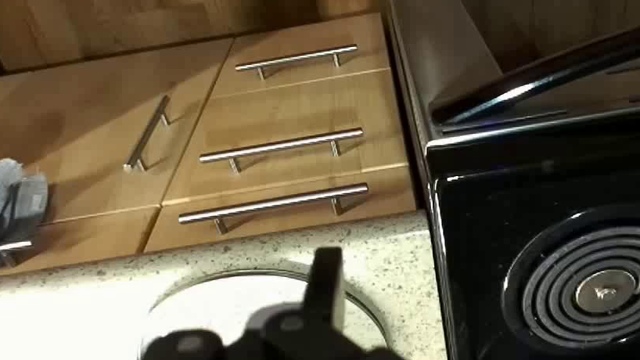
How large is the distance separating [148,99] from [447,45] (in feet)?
1.883

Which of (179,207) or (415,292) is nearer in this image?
(415,292)

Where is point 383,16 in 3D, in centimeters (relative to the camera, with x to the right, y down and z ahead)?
(13.0, -32.6, 116.3)

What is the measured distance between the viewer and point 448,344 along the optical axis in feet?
1.821

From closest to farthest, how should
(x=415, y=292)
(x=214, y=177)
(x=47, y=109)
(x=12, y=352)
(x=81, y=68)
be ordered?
1. (x=415, y=292)
2. (x=12, y=352)
3. (x=214, y=177)
4. (x=47, y=109)
5. (x=81, y=68)

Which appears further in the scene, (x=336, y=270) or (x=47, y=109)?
(x=47, y=109)

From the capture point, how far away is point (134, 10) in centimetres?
128.9

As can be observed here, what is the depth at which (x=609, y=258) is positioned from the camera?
467mm

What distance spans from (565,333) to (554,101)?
0.220m

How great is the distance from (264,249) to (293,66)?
53.7cm

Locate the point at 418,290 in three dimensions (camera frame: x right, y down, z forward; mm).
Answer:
(99, 112, 566)

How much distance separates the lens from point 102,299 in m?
0.583

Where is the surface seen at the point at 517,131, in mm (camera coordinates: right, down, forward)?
(161, -40, 456)

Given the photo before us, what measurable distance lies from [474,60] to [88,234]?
1.541ft

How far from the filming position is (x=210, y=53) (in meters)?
1.160

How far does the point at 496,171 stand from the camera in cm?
43.0

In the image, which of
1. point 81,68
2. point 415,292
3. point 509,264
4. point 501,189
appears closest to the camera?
point 501,189

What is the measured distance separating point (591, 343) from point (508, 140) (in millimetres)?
234

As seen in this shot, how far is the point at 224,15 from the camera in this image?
1.283 metres

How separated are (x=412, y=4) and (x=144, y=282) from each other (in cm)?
49.2

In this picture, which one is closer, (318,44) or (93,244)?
(93,244)

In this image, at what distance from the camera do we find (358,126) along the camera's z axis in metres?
0.784

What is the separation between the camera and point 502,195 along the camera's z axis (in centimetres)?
44.1
